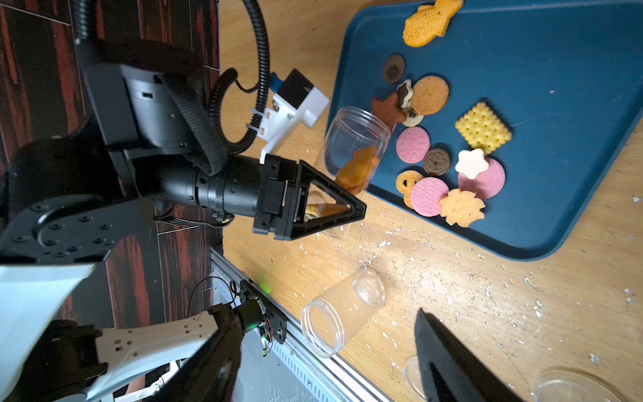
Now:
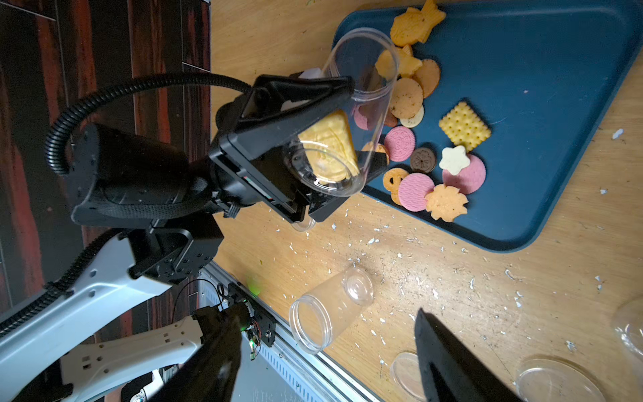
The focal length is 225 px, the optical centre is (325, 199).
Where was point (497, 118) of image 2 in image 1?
[518, 119]
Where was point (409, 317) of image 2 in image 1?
hidden
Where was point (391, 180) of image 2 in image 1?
[404, 182]
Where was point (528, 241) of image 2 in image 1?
[551, 250]
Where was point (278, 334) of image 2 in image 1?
[289, 332]
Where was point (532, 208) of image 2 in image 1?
[555, 215]
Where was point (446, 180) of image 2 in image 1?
[462, 184]
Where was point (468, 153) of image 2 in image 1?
[487, 156]
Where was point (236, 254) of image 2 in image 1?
[247, 252]
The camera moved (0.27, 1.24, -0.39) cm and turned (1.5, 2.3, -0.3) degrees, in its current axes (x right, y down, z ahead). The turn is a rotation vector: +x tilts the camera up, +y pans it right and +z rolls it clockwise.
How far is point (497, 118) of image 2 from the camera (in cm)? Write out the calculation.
Same point in image 1: (518, 119)
Lens distortion: small
With the camera's turn undone = (518, 119) rotated by (-1.5, -2.3, 0.3) degrees = (502, 129)
Shift in y = 129 - 118 = 11 px
Pixels from centre = 129 - 199 = -70 px
Depth = (focal length * move down - pixels from centre * move ahead) / shift = (225 * 1.24 - (-70) * (-0.39)) / 11 = (279 - 27.3) / 11 = 251.7 / 11 = 22.9 cm
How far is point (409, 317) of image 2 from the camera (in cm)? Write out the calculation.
Same point in image 1: hidden, so can't triangulate
Depth by eye: about 31.5 cm
